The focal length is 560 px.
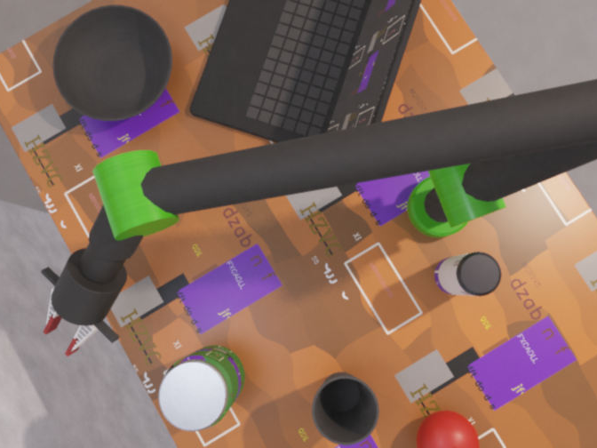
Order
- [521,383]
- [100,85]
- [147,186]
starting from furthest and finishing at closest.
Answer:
[100,85] → [521,383] → [147,186]

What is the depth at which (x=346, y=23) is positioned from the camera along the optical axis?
82.4cm

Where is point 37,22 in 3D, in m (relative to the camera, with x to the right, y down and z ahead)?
(-0.865, -0.668, 1.854)

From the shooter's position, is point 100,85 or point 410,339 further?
point 100,85

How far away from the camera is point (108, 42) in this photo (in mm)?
834

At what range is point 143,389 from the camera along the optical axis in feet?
4.902

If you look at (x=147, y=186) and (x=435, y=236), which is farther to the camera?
(x=435, y=236)

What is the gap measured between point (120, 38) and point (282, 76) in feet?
0.819

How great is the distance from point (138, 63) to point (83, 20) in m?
0.092

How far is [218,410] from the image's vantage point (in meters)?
0.642

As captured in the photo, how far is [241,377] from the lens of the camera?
0.743m

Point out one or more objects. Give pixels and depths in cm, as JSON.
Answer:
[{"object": "laptop", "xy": [303, 65], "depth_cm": 82.0}, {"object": "can", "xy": [468, 275], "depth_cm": 65.8}, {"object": "jar", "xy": [201, 388], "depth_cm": 64.6}, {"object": "bowl", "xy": [112, 62], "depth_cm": 83.8}]

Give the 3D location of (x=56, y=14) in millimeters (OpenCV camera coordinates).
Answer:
(-803, -695, 1855)

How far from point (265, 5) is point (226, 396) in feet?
1.834

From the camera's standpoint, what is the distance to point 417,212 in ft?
2.518

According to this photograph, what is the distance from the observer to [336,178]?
495 mm

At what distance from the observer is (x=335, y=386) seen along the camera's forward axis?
0.776m

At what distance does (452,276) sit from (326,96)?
0.319 meters
